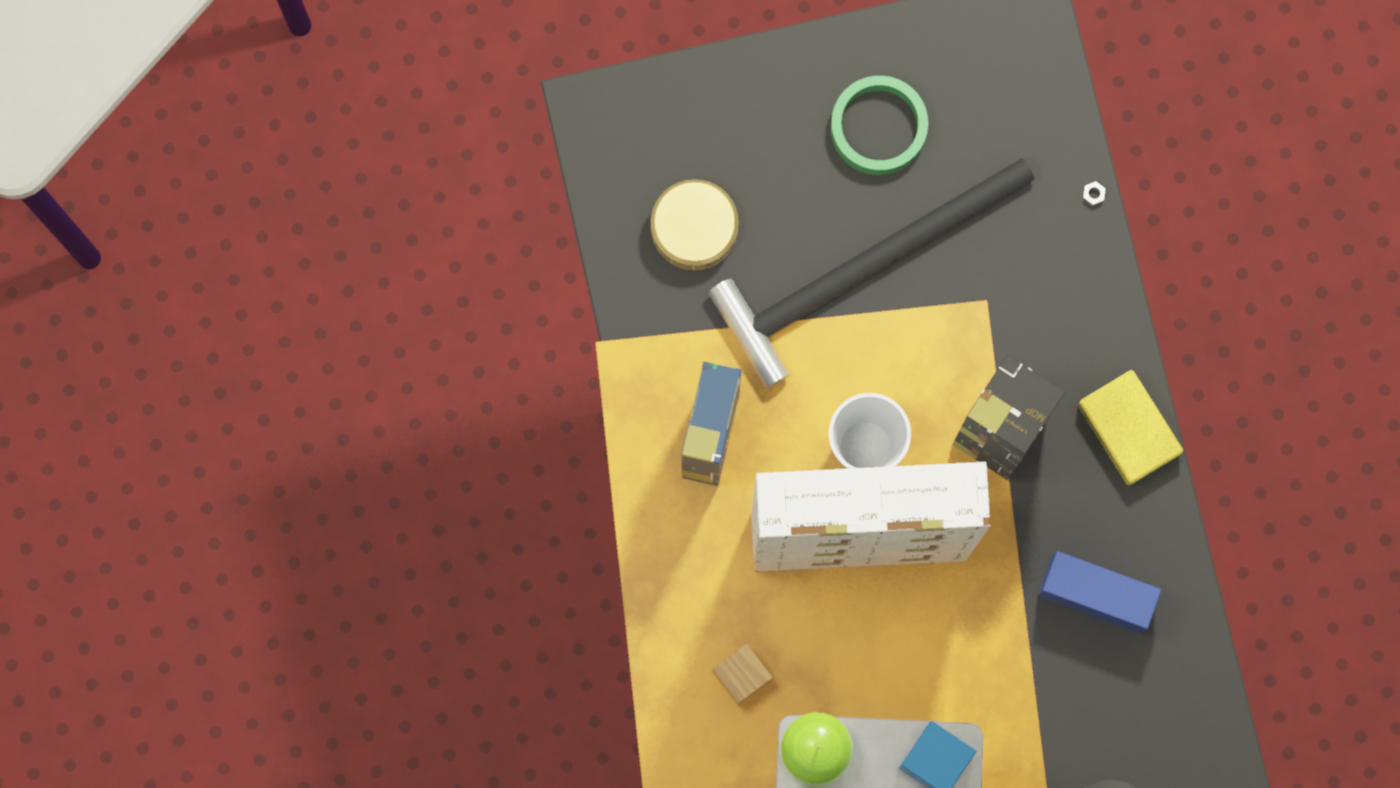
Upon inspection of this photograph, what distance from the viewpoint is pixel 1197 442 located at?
432.9cm

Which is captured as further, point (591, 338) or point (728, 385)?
point (591, 338)

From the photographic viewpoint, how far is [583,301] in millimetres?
4354

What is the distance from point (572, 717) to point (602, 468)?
0.979 feet

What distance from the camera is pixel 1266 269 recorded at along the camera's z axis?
14.307ft

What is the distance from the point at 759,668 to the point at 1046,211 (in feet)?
1.754

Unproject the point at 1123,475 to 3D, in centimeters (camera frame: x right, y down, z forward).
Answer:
(40.9, 7.9, 349.8)

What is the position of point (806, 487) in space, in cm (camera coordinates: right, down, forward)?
(9.4, 8.3, 321.7)

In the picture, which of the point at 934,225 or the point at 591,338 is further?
the point at 591,338

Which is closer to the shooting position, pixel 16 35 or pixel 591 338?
pixel 16 35

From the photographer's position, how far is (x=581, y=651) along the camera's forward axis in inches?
168.91

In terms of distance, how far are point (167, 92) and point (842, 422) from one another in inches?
49.86

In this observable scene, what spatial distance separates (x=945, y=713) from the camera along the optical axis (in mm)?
3482

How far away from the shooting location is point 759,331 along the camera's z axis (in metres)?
3.513

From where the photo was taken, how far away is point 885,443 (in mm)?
3517

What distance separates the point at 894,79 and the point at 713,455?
0.455 m

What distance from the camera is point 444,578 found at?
169.42 inches
